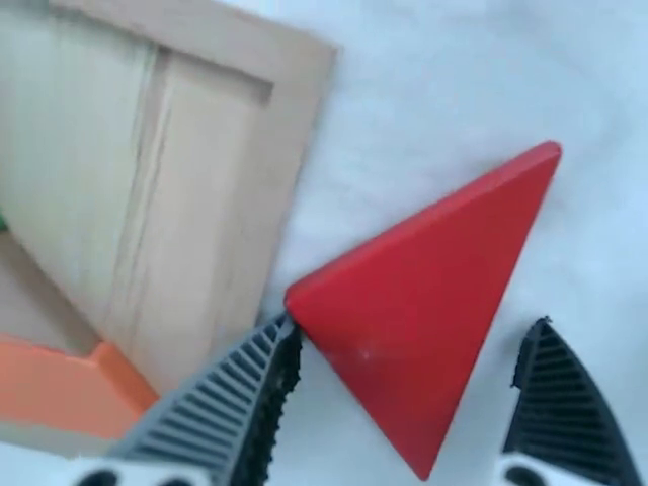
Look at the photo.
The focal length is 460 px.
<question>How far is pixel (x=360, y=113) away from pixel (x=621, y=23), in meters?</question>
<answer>0.054</answer>
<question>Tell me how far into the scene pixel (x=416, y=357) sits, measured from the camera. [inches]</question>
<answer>4.6</answer>
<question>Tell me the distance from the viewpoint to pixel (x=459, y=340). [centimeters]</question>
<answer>11.3</answer>
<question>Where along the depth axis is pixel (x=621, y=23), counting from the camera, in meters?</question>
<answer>0.091</answer>
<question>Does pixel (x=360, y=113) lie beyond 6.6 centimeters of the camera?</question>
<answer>Yes.</answer>
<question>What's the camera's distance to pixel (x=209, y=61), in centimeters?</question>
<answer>9.3</answer>
